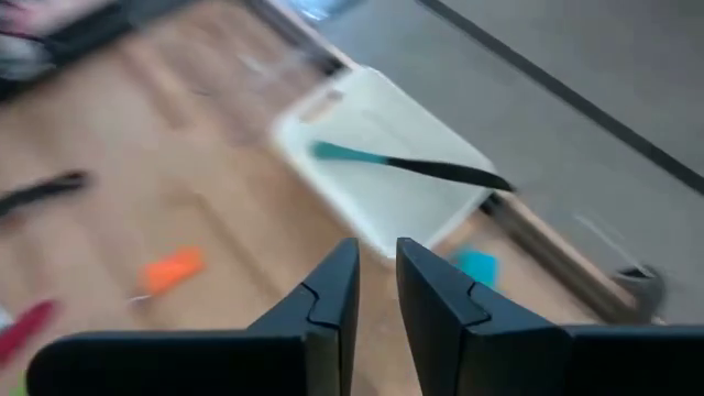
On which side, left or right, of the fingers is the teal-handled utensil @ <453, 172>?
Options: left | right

right

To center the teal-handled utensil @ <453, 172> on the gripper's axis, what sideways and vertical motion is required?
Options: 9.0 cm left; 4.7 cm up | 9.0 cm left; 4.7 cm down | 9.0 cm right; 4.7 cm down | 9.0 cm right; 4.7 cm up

9.0 cm right; 4.7 cm down

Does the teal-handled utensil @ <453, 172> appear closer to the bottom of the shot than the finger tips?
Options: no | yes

no

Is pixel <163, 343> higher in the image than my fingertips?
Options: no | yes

no

